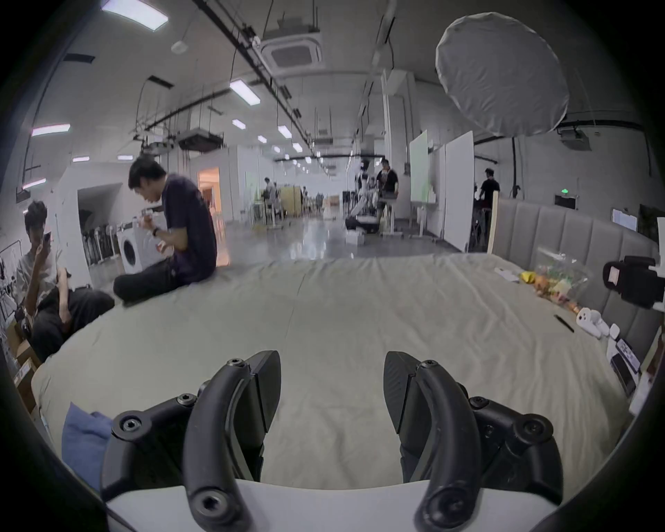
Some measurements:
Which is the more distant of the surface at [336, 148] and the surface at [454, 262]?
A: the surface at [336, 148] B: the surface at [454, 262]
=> A
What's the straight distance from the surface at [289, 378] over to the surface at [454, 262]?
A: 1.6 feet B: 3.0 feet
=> B
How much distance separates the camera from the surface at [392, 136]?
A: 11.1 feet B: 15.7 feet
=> B
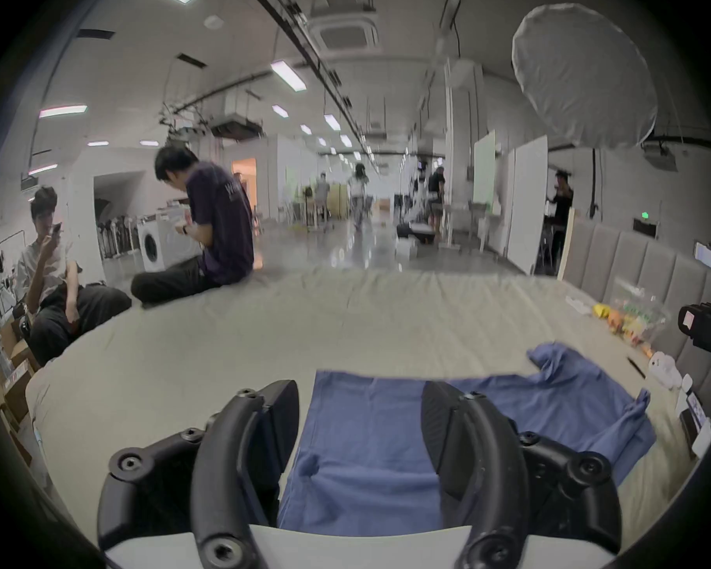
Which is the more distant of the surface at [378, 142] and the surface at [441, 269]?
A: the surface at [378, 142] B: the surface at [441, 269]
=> A
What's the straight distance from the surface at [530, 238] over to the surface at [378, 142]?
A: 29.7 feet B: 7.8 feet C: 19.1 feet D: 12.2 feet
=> C
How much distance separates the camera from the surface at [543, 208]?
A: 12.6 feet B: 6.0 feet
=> B
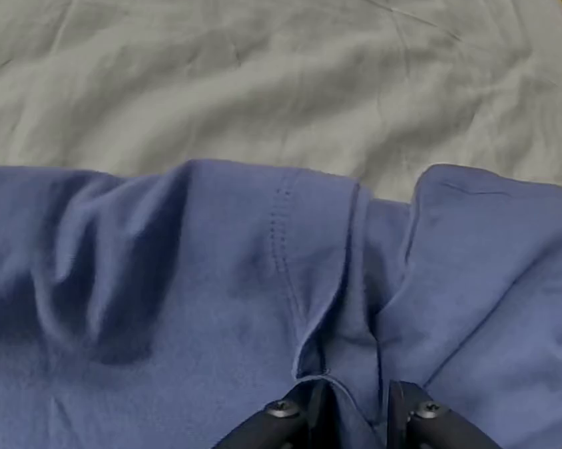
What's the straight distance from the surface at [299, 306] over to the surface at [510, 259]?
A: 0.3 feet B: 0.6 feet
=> A
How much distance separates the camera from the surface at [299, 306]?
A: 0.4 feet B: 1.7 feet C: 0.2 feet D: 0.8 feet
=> A
